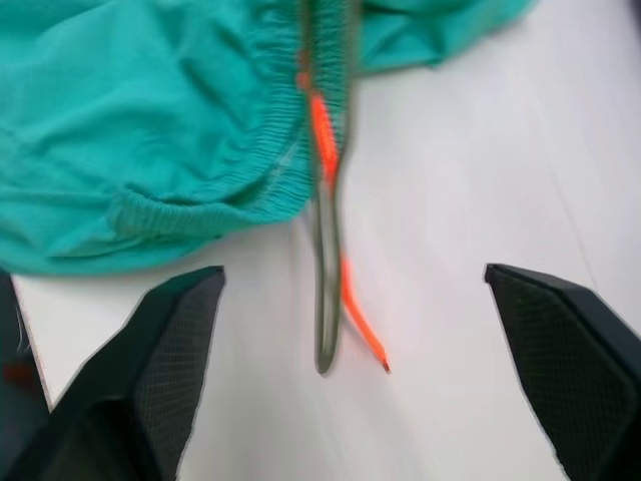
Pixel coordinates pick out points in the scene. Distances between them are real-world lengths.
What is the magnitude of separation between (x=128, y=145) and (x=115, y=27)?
0.060 metres

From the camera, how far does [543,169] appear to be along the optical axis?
1.150 ft

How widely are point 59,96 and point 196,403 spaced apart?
6.87 inches

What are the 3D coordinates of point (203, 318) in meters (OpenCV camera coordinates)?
(-0.024, 0.017, 0.086)

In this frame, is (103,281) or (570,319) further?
(103,281)

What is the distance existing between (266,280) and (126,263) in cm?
7.4

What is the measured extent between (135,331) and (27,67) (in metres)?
0.182

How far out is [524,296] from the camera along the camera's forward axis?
85 millimetres

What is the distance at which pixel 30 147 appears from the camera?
174 mm

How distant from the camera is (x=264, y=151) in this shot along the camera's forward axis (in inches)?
7.55

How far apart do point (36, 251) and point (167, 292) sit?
0.135m

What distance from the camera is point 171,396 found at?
2.67 inches

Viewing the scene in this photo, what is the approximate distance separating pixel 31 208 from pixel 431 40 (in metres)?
0.287

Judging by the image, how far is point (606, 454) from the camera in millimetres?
62

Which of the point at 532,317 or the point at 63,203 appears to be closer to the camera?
the point at 532,317

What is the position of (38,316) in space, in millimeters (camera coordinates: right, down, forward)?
(-121, 33, 171)

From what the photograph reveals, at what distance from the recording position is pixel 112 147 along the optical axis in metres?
0.184

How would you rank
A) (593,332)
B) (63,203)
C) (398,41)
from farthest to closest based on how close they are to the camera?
(398,41), (63,203), (593,332)

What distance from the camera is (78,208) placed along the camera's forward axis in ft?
0.583

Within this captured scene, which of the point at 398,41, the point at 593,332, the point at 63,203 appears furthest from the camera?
the point at 398,41

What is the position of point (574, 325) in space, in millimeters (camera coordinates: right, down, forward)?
(45, 15, 68)

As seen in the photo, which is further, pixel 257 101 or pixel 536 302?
pixel 257 101

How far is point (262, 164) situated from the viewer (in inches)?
7.47
